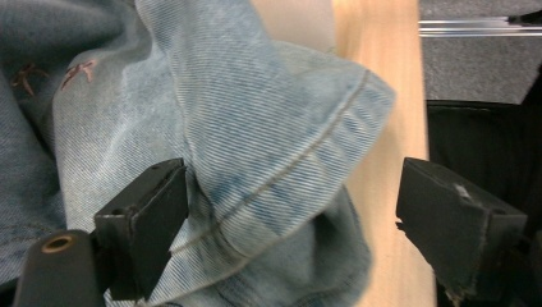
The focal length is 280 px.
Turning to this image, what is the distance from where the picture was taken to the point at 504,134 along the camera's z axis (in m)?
0.27

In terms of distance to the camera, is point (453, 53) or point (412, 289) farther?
point (453, 53)

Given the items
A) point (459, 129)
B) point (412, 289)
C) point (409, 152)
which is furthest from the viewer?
point (459, 129)

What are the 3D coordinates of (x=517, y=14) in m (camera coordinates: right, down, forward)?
(0.902, -0.511, 1.013)

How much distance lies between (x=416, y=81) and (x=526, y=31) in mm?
1187

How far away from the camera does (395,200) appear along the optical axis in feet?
0.52

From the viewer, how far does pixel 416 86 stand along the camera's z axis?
0.619 ft

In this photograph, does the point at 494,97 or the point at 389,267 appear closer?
the point at 389,267

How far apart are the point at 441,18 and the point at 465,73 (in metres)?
0.28

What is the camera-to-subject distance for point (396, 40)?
21.0 cm

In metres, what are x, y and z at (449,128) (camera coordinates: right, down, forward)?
(0.181, -0.026, 0.280)

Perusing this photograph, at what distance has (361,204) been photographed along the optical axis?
15.9cm

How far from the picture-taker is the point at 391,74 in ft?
0.64

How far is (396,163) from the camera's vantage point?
6.57 inches

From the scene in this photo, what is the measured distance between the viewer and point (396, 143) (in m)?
0.17

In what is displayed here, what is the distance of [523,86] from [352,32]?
101.0cm

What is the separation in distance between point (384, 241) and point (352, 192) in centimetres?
3.1

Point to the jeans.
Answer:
(256, 159)
